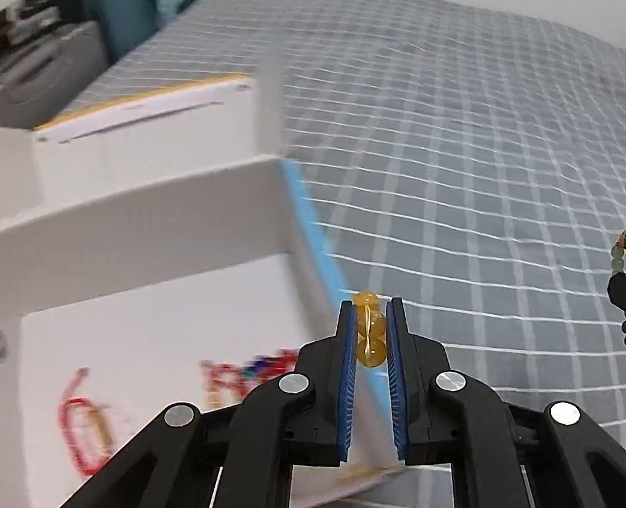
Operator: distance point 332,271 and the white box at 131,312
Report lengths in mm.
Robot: about 226 millimeters
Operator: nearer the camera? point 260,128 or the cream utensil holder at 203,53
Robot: cream utensil holder not found
